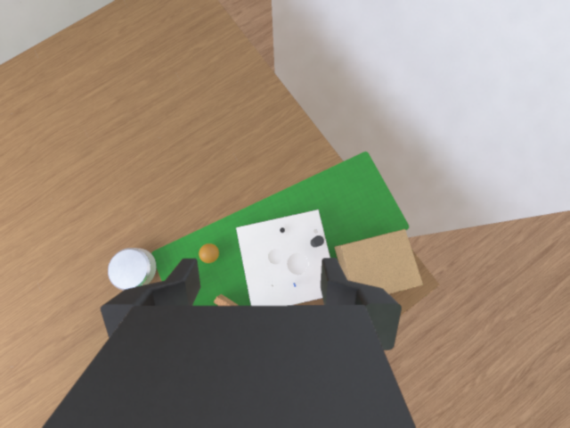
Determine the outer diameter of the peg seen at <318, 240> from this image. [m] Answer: 0.020
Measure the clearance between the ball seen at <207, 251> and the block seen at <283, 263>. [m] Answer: 0.047
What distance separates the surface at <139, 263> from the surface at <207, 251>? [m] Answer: 0.138
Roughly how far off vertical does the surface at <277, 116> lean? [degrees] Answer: 90
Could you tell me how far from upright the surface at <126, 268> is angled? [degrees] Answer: 90
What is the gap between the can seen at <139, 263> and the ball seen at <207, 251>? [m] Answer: 0.098
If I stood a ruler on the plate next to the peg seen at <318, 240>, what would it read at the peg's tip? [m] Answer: 0.060
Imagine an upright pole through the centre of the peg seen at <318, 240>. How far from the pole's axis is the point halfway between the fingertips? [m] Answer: 0.092
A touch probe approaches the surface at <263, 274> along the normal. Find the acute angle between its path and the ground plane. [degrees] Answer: 90
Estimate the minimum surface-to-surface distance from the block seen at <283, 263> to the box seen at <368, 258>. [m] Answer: 0.020
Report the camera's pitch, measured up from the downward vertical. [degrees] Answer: 9
